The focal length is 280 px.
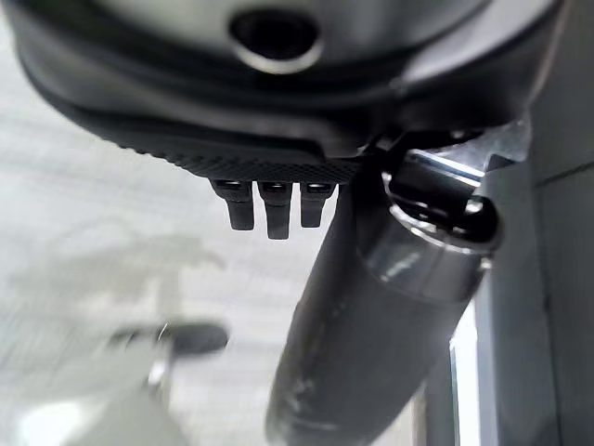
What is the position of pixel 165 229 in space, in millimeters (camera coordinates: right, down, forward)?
(-296, -9, 577)

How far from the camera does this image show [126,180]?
0.567 meters

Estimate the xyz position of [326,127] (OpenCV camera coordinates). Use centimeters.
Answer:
(0.3, -2.3, 6.0)

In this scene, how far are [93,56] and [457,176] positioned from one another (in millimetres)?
79

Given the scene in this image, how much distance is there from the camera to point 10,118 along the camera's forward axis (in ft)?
1.689

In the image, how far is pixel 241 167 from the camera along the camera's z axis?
0.082 metres

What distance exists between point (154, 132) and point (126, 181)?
609 millimetres

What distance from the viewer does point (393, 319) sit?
8.4 centimetres

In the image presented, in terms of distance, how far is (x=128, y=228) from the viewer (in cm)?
55.3

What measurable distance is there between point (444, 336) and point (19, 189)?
70.9 centimetres

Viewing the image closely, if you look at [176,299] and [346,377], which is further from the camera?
[176,299]

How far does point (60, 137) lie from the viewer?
1.771 ft

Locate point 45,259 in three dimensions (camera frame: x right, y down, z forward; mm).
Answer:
(-469, 47, 497)

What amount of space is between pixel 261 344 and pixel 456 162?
0.616 meters

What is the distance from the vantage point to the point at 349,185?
8.7 cm

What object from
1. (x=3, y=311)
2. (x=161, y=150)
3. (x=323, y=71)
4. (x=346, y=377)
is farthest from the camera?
(x=3, y=311)

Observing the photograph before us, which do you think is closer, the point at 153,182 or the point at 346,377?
the point at 346,377

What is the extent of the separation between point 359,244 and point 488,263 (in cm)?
3.4

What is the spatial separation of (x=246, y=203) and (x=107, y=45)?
9.8 centimetres

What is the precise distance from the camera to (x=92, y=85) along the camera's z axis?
5.3 centimetres

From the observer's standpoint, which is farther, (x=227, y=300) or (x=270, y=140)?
(x=227, y=300)

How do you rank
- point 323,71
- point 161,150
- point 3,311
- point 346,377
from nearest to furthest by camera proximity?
1. point 323,71
2. point 161,150
3. point 346,377
4. point 3,311

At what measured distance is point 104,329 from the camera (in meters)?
0.510
